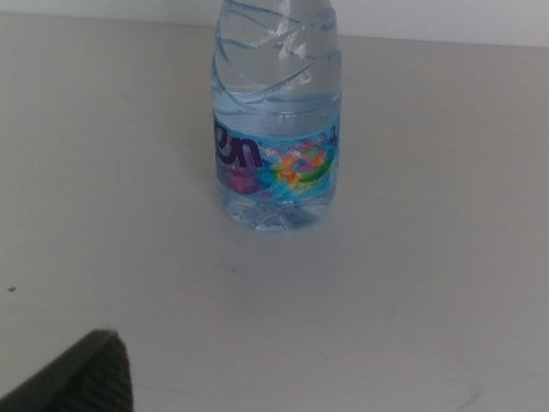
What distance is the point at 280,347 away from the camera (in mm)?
319

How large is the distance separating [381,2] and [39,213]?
1.122 feet

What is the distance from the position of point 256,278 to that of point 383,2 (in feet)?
1.098

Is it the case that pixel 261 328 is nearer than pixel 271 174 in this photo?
Yes

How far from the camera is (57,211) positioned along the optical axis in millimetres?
405

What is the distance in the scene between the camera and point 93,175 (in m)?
0.438

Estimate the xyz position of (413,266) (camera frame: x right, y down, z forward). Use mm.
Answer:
(71, 31, 368)

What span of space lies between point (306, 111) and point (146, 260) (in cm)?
11.0

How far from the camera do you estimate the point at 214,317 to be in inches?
13.24

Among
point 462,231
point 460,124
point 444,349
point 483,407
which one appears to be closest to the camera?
point 483,407

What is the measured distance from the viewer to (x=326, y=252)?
378 millimetres

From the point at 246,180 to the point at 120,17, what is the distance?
0.327 metres

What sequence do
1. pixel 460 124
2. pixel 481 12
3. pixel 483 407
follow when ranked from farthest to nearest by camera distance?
1. pixel 481 12
2. pixel 460 124
3. pixel 483 407

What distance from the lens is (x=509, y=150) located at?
1.554 feet

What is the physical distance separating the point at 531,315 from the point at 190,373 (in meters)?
0.159

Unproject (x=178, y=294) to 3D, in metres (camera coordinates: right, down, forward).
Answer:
(-0.045, 0.042, 0.349)

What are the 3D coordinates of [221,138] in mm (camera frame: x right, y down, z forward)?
(-27, -34, 372)

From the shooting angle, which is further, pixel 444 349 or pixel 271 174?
pixel 271 174

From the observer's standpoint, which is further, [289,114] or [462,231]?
[462,231]

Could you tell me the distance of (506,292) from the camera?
0.353m

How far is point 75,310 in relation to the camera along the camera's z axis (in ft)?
1.111

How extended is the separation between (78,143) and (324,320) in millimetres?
222

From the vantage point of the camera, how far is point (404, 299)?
0.348m
